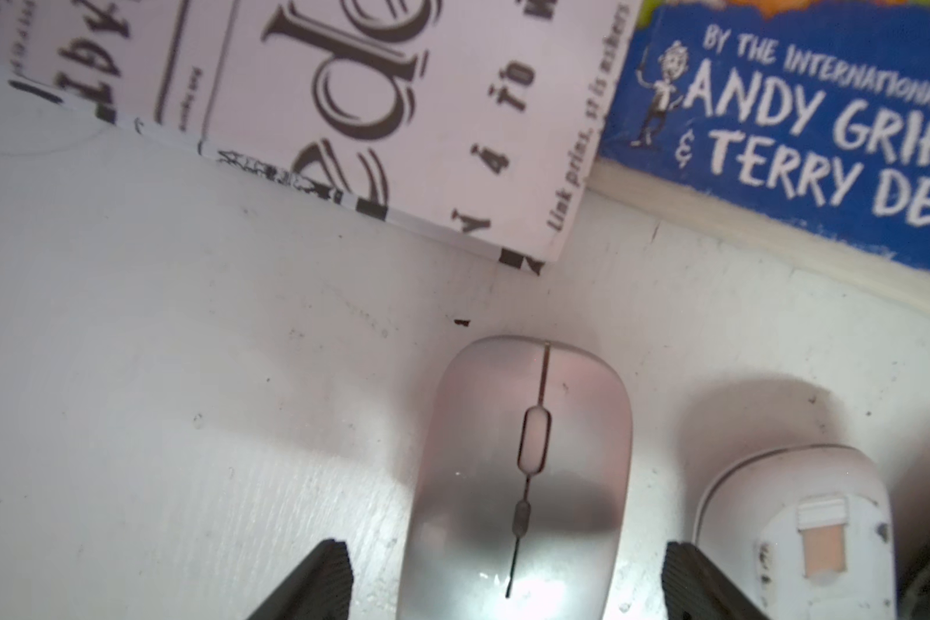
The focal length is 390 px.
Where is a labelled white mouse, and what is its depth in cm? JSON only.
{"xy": [795, 511], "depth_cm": 10.6}
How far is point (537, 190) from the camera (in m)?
0.07
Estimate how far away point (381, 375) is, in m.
0.12
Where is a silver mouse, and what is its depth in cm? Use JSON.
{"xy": [511, 543], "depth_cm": 10.5}
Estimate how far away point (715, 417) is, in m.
0.12
